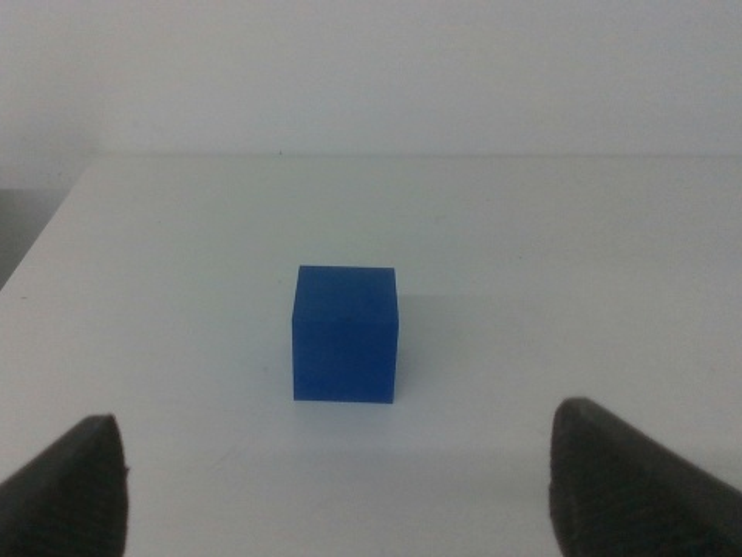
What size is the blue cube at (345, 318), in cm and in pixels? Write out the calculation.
True size ≈ 6.7 cm
Endpoints: (343, 401), (347, 268)
Apparent size = sqrt((347 - 343)^2 + (401 - 268)^2) = 133 px
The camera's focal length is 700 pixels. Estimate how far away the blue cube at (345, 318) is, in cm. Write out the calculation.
Depth = focal length * true size / apparent size = 700 * 6.7 / 133 = 35.3 cm
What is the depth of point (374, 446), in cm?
33.0
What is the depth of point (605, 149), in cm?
62.4
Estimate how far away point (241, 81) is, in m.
0.596
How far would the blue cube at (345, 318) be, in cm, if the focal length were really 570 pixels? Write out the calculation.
Depth = focal length * true size / apparent size = 570 * 6.7 / 133 = 28.7 cm
